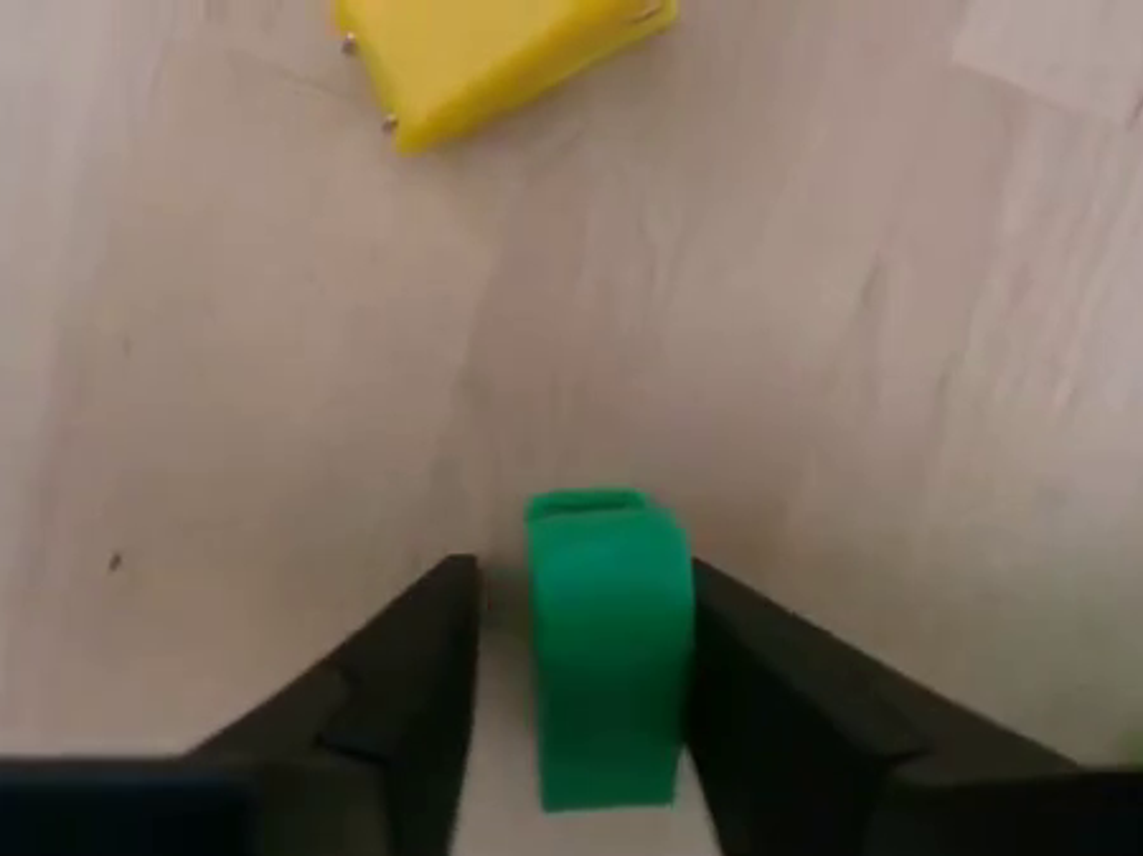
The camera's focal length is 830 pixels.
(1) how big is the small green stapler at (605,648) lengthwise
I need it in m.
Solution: about 0.036 m
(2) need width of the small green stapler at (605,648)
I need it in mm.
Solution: about 17 mm
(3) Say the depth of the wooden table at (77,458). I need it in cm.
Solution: about 9.8 cm
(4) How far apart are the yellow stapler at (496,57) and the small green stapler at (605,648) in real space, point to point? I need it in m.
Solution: about 0.063 m
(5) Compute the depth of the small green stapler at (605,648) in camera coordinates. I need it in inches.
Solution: about 3.3 in
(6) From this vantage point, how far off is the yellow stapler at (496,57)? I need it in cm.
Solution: about 8.6 cm
